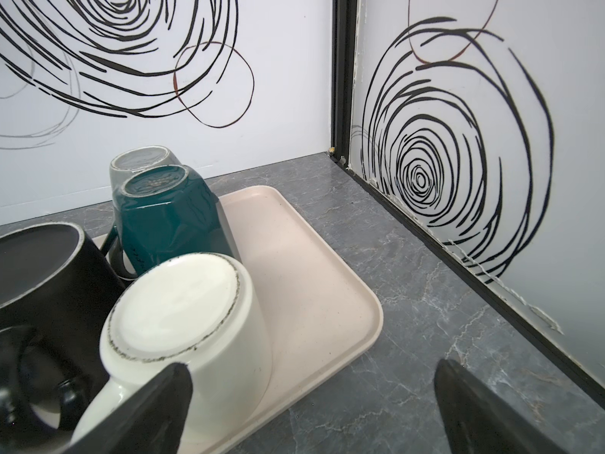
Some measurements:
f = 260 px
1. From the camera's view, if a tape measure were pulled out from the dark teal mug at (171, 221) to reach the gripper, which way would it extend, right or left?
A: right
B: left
A: right
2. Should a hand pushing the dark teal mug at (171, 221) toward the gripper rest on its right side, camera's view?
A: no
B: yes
A: no
